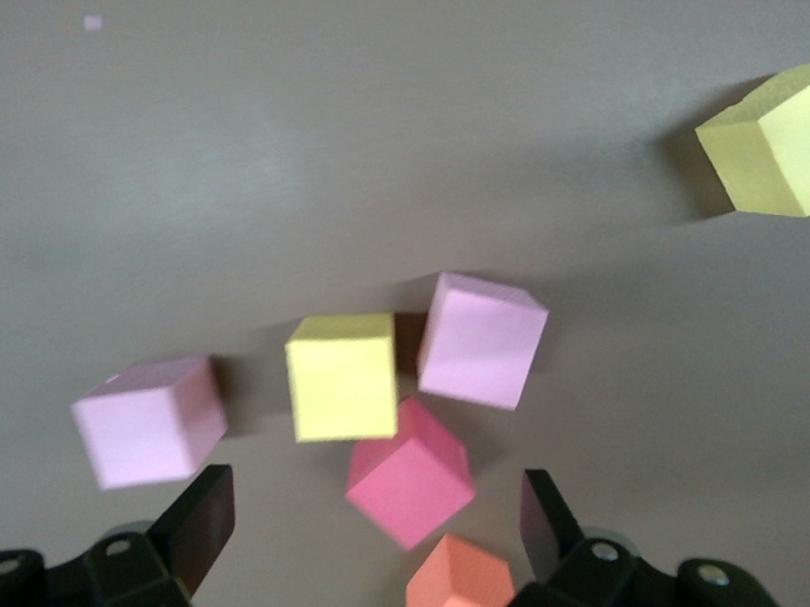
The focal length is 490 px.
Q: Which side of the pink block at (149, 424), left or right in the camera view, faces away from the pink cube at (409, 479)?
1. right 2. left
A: 2
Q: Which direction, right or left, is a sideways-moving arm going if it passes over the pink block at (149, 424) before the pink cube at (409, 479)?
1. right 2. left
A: 1
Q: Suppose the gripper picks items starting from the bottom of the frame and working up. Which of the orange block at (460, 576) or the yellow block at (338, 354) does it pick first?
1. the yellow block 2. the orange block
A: 2
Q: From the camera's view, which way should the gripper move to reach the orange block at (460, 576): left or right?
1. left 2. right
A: 2
